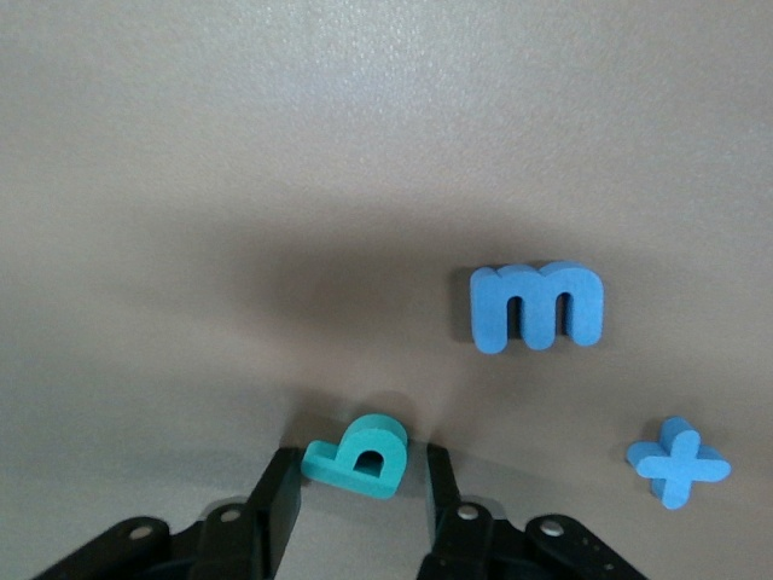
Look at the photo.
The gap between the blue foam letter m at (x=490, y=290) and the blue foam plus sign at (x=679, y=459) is 4.2 centimetres.
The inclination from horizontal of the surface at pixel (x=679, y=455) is 3 degrees.
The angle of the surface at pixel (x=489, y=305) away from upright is 89 degrees.
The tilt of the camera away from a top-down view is 17 degrees.
